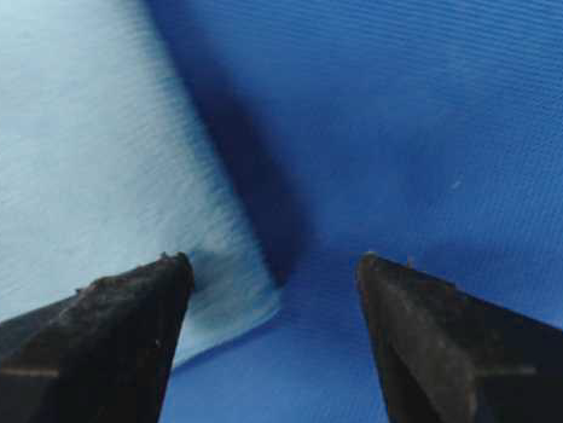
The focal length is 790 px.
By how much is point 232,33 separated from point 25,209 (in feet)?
0.21

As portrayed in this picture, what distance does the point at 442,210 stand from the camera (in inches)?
7.06

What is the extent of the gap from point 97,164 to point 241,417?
0.224 feet

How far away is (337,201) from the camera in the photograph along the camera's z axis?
0.18 metres

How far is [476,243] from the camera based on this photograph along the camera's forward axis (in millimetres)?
178

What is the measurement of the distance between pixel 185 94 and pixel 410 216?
59 mm

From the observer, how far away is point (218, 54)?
0.18m

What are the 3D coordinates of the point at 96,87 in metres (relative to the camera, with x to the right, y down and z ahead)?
(-0.042, -0.028, 0.181)

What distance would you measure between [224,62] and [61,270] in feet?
0.20

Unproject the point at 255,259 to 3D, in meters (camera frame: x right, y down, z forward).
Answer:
(-0.006, 0.011, 0.181)

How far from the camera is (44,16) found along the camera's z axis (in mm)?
182

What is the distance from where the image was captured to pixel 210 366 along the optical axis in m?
0.19

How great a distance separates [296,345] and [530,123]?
0.07 m

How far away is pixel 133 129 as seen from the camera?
180mm

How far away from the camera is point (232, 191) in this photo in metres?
0.18

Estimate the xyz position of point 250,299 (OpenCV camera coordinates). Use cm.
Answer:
(-0.7, 2.0, 18.1)

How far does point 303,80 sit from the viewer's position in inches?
7.21
